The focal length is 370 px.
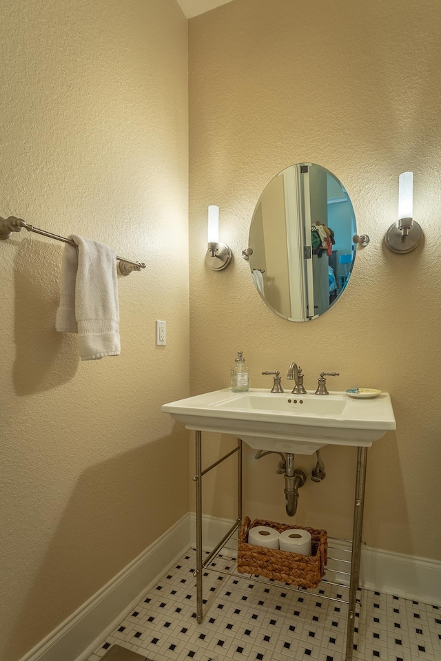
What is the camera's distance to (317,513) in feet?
5.34

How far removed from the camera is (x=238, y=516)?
69.6 inches

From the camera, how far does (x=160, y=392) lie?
167 centimetres

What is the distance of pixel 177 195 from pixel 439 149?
1118 mm

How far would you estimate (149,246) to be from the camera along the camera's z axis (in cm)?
159

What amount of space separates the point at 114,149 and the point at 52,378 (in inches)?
33.9

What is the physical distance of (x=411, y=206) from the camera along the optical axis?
1407mm

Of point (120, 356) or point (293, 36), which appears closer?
point (120, 356)

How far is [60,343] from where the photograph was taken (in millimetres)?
1137

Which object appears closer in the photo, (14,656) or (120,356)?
(14,656)

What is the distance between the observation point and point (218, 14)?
71.7 inches

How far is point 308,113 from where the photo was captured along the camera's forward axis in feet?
5.36

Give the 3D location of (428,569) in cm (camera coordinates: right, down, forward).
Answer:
(81, 93, 145)

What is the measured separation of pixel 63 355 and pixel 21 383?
0.52 feet

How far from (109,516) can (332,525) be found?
94cm

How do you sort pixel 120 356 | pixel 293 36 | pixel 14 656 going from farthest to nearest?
pixel 293 36
pixel 120 356
pixel 14 656

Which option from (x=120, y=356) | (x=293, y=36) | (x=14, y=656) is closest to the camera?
(x=14, y=656)

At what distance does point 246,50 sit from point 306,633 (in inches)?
95.5

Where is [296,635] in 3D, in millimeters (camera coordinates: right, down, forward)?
(262, 1051, 1281)

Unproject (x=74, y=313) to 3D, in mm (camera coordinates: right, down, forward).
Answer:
(-426, -49, 1084)

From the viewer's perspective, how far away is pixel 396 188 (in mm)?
1491

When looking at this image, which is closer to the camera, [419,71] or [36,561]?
[36,561]

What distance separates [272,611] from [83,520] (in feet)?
2.62
